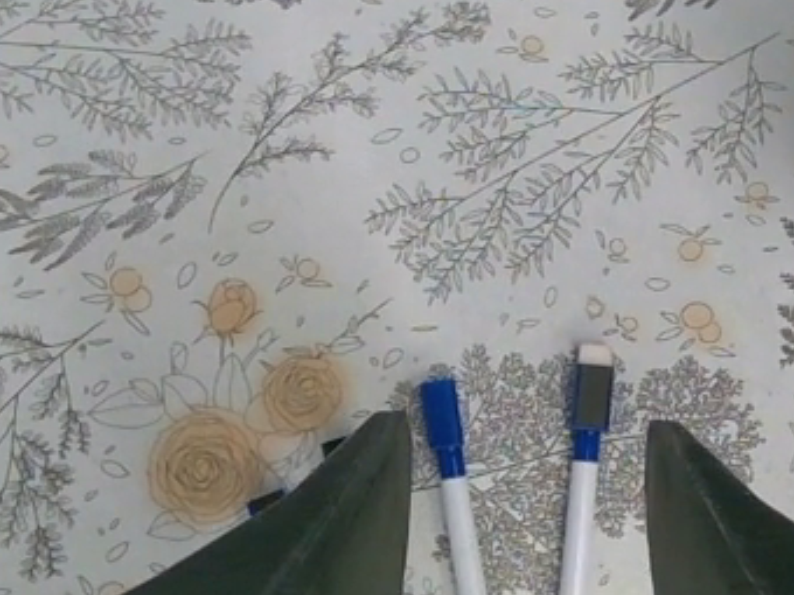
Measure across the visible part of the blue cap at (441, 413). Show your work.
Real size ≈ 3.4 cm
Opposite edges: (437, 378), (449, 478)
Size in pixels = √((449 − 437)² + (478 − 378)²) = 101 px
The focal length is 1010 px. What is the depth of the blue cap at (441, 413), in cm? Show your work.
Distance from the camera = focal length × real size / size in pixels = 1010 × 3.4 / 101 = 34.0 cm
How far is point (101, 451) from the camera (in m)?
0.341
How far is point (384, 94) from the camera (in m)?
0.369
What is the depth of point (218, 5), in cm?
37.2
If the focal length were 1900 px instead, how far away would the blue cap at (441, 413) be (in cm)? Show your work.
Distance from the camera = focal length × real size / size in pixels = 1900 × 3.4 / 101 = 64.0 cm
